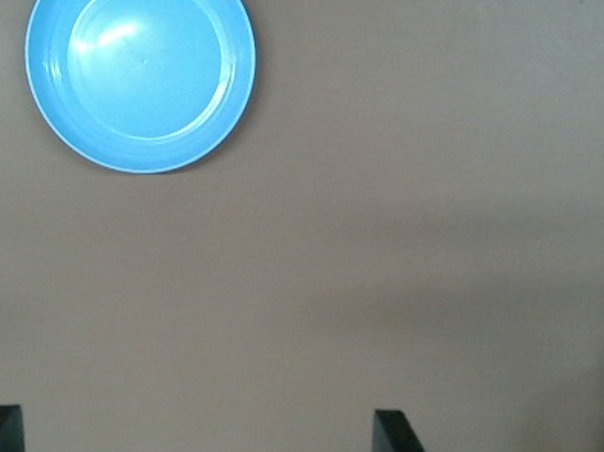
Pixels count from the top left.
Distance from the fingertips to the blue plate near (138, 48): 16.7 inches.
